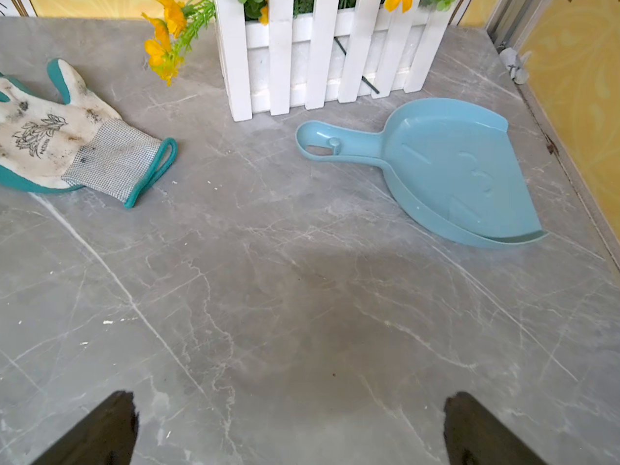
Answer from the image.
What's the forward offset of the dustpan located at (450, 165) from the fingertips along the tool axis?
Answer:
0.225 metres
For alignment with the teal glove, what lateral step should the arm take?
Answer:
Left: 0.216 metres
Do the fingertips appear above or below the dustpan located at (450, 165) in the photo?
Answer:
Below
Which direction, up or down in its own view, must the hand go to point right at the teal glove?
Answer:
Up
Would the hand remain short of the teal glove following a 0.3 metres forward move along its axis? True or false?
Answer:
False
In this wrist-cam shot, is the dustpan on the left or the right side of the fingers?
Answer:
Right
